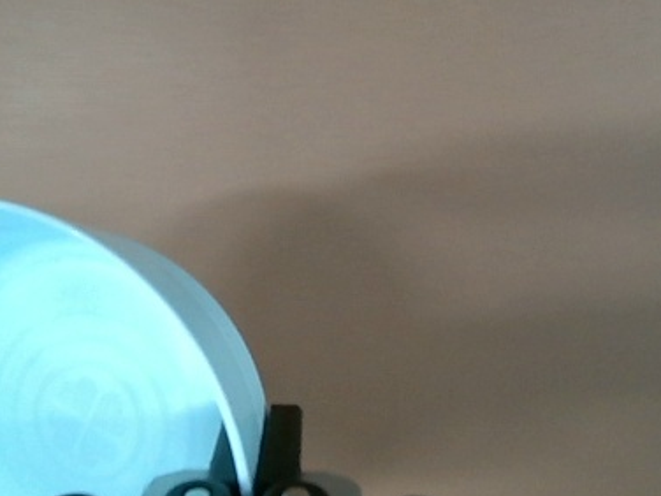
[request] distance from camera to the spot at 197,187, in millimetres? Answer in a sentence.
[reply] The range from the camera to the spot at 197,187 is 264mm.
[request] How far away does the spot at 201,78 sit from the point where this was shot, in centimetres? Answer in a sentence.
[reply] From where the picture was taken, the spot at 201,78 is about 26cm away.
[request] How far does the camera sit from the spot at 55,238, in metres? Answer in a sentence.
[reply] The camera is separated from the spot at 55,238 by 0.17m.
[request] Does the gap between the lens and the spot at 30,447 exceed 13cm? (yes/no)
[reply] yes
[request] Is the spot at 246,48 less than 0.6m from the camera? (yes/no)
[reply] yes
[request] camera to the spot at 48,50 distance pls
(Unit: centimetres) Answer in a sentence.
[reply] From the lens, the spot at 48,50 is about 26cm away.
